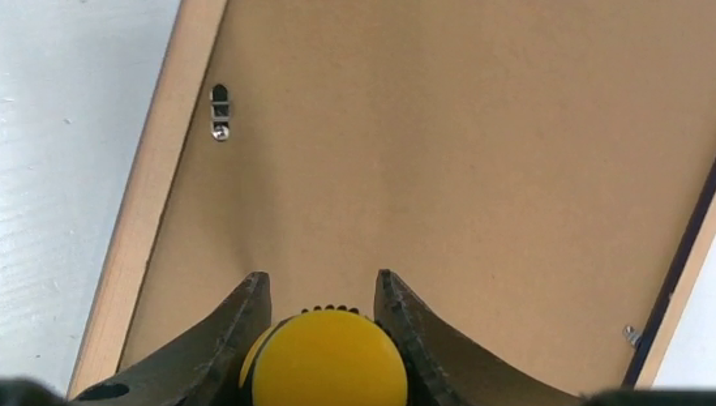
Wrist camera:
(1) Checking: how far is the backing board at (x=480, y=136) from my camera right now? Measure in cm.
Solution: Depth: 29.2 centimeters.
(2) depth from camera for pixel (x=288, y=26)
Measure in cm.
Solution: It's about 24.2 centimeters away.
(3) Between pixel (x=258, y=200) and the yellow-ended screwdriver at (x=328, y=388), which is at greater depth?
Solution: Pixel (x=258, y=200), by depth.
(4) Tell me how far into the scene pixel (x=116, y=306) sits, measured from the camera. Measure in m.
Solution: Depth: 0.240 meters.
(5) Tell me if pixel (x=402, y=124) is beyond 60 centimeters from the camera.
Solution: no
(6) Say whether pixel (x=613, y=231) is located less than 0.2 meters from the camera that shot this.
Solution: no
